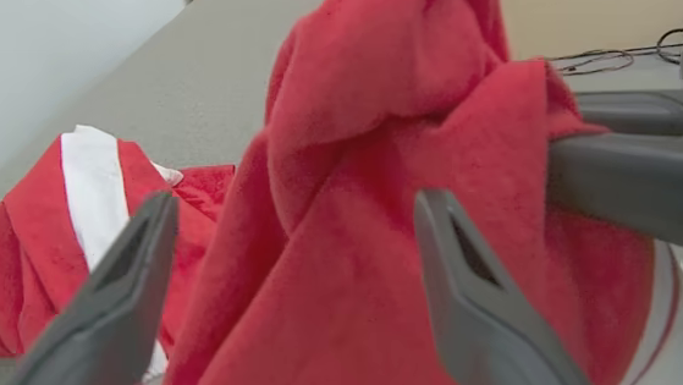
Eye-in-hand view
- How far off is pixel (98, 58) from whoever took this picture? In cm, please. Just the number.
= 96.5
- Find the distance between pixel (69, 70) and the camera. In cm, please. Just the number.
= 87.4
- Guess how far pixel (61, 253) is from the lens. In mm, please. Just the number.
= 338
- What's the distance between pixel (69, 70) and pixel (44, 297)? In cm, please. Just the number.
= 64.9
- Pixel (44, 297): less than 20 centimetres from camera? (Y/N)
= N.
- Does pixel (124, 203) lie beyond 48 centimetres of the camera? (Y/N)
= N.
